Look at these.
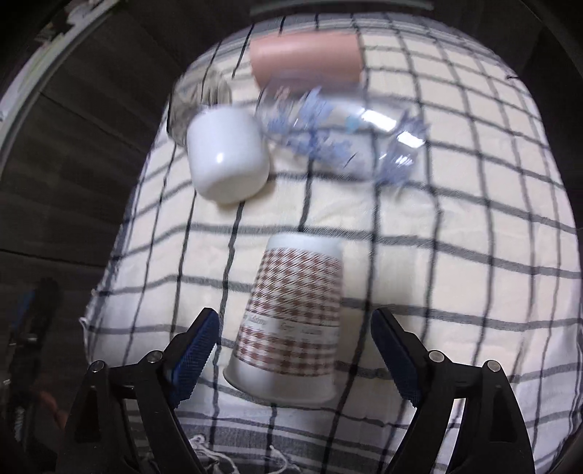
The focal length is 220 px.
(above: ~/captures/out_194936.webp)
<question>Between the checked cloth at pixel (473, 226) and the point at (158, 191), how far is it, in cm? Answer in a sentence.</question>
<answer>The distance separating the point at (158, 191) and the checked cloth at pixel (473, 226) is roughly 33.7 cm.</answer>
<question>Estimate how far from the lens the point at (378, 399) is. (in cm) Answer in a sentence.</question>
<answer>The photo places the point at (378, 399) at a depth of 14.4 cm.</answer>
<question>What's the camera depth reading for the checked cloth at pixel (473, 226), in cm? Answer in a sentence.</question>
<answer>The checked cloth at pixel (473, 226) lies at roughly 14.4 cm from the camera.</answer>
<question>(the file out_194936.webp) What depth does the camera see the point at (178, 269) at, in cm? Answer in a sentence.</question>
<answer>Measured from the camera, the point at (178, 269) is 20.8 cm away.</answer>
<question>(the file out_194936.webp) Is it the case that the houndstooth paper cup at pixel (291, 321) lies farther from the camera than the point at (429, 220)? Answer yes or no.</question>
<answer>no</answer>
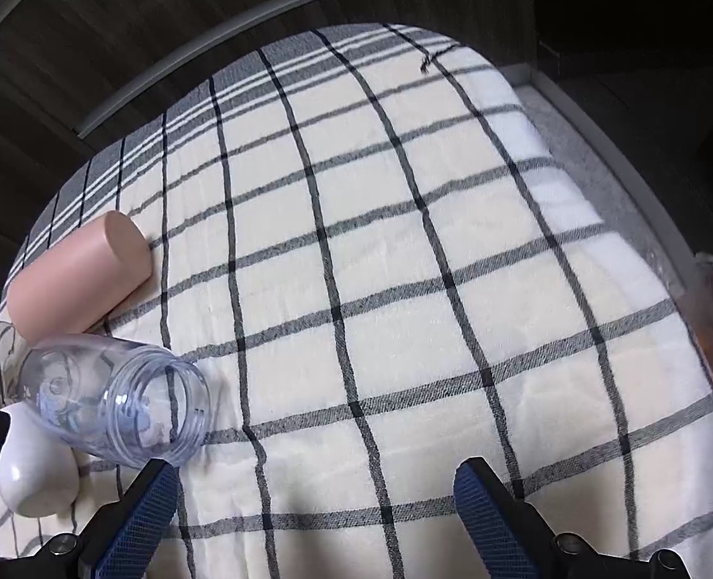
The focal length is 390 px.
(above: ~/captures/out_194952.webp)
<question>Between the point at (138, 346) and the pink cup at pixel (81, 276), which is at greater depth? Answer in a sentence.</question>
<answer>Between the point at (138, 346) and the pink cup at pixel (81, 276), the one lying at greater depth is the pink cup at pixel (81, 276).</answer>
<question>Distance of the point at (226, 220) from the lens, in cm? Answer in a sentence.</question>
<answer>The camera is separated from the point at (226, 220) by 25.8 cm.</answer>
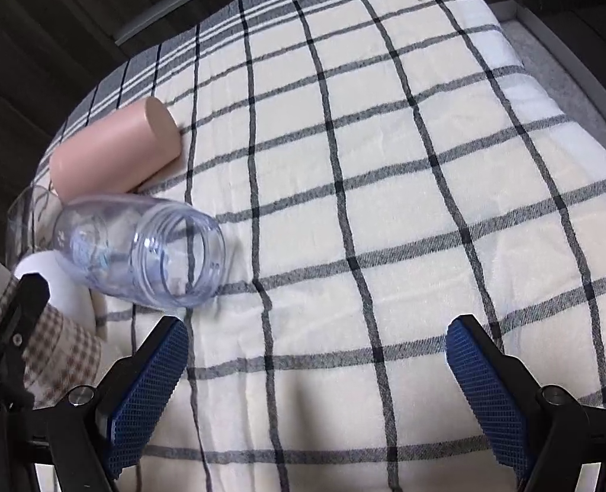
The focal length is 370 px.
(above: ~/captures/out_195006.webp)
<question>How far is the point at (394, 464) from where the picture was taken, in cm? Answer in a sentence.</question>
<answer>The camera's distance to the point at (394, 464) comes out to 14.9 cm.</answer>
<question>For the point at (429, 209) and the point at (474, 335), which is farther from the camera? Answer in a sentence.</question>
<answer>Of the point at (429, 209) and the point at (474, 335), the camera is farther from the point at (429, 209).</answer>
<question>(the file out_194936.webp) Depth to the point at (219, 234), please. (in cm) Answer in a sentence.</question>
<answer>From the lens, the point at (219, 234) is about 20.0 cm away.</answer>
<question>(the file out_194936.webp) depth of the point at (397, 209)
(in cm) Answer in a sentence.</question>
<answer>The photo places the point at (397, 209) at a depth of 16.3 cm.</answer>
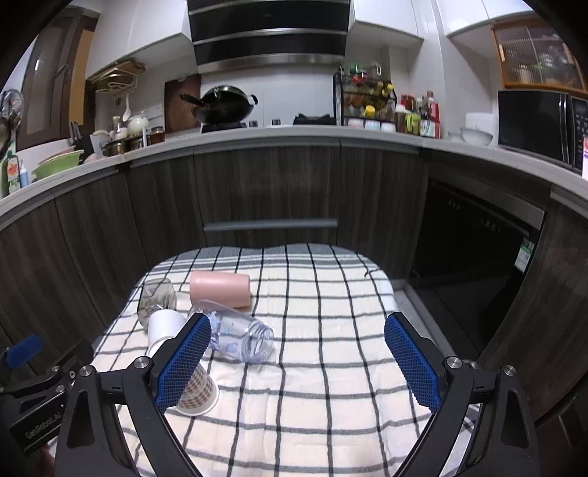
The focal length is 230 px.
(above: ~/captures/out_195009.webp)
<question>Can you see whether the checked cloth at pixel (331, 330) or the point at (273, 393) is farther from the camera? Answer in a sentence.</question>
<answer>Comparing the checked cloth at pixel (331, 330) with the point at (273, 393), the object at greater depth is the checked cloth at pixel (331, 330).</answer>
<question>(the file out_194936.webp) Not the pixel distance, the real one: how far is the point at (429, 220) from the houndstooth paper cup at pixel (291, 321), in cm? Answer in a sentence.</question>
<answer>The point at (429, 220) and the houndstooth paper cup at pixel (291, 321) sit about 13.2 cm from each other.</answer>
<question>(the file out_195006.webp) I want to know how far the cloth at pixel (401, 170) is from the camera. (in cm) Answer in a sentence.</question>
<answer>Measured from the camera, the cloth at pixel (401, 170) is 20.7 cm away.</answer>
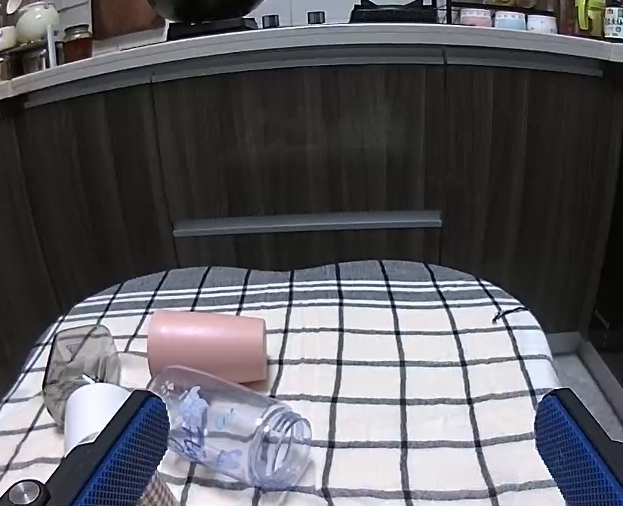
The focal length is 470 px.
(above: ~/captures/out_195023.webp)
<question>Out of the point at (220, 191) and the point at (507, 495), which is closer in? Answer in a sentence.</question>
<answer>Between the point at (220, 191) and the point at (507, 495), the lens is nearest to the point at (507, 495).</answer>
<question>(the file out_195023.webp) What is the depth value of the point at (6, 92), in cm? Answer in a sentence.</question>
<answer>Relative to the camera, the point at (6, 92) sits at a depth of 84.8 cm.</answer>
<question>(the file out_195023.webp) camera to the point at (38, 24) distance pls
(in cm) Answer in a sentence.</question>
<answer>Measured from the camera, the point at (38, 24) is 116.9 cm away.</answer>
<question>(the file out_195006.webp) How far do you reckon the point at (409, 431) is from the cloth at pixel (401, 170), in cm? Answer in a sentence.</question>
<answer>distance from the point at (409, 431) to the cloth at pixel (401, 170) is roughly 14.4 cm</answer>
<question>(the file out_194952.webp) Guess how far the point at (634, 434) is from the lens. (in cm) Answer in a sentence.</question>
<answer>Relative to the camera, the point at (634, 434) sits at a depth of 13.4 cm.</answer>
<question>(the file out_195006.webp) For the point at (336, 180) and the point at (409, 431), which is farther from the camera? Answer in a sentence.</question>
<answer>Between the point at (336, 180) and the point at (409, 431), the one lying at greater depth is the point at (336, 180).</answer>
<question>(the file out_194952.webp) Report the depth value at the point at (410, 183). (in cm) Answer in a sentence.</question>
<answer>Measured from the camera, the point at (410, 183) is 22.5 cm away.</answer>
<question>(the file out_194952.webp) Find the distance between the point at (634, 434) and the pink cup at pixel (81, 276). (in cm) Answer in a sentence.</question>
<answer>Measured point to point, the point at (634, 434) and the pink cup at pixel (81, 276) are 32.3 cm apart.</answer>
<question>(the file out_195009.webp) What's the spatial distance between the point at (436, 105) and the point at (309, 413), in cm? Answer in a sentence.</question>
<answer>Going straight from the point at (436, 105) to the point at (309, 413) covers 117.6 cm.</answer>
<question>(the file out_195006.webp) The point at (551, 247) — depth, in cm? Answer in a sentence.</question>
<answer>The point at (551, 247) has a depth from the camera of 15.6 cm.</answer>
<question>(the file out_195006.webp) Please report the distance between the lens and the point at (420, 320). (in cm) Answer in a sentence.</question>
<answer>The range from the camera to the point at (420, 320) is 17.2 cm.</answer>
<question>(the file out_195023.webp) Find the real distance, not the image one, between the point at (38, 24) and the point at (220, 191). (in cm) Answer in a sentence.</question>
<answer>As the crow flies, the point at (38, 24) to the point at (220, 191) is 93.7 cm.</answer>
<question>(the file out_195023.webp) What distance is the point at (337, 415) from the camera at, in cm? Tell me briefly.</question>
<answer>The point at (337, 415) sits 38.1 cm from the camera.</answer>
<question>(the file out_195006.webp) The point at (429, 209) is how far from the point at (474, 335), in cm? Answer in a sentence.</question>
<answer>The actual distance between the point at (474, 335) and the point at (429, 209) is close to 11.1 cm.</answer>
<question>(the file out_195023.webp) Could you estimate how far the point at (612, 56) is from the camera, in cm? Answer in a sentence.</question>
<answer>The photo places the point at (612, 56) at a depth of 75.7 cm.</answer>
